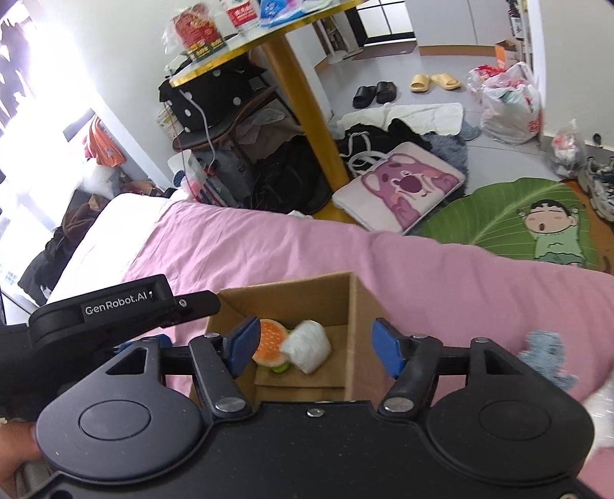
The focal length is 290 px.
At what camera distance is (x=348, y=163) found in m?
1.039

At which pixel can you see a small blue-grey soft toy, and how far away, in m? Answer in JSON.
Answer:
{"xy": [545, 357], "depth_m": 0.162}

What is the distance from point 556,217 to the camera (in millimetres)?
668

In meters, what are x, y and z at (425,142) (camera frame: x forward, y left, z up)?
(1.041, -0.446, 0.453)

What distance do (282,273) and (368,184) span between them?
0.631m

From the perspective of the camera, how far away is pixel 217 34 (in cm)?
50.6

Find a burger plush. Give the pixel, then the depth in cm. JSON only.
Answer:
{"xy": [271, 342], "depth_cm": 28.4}

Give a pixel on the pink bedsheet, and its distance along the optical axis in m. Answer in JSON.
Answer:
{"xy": [441, 284], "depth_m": 0.273}

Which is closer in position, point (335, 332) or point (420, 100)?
point (335, 332)

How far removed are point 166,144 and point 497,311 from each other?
1.422 meters

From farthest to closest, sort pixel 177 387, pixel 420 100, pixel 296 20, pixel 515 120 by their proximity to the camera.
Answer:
pixel 420 100 → pixel 515 120 → pixel 296 20 → pixel 177 387

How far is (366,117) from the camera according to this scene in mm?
1325

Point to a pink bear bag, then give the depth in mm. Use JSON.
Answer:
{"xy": [407, 188], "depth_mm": 850}

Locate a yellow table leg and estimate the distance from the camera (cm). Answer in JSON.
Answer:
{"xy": [307, 115], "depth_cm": 76.3}

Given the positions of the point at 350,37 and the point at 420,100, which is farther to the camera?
the point at 350,37

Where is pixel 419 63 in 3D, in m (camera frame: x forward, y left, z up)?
(1.628, -0.749, 1.375)

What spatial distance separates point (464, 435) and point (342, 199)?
90.7 centimetres

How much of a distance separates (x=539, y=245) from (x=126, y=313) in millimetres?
926

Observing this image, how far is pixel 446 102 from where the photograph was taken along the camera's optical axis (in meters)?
1.214

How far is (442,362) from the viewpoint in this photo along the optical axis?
0.082 m

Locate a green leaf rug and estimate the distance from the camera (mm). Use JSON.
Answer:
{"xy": [510, 215], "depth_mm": 749}

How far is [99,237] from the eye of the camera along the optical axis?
0.770m

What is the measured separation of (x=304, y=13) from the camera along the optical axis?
38.1cm
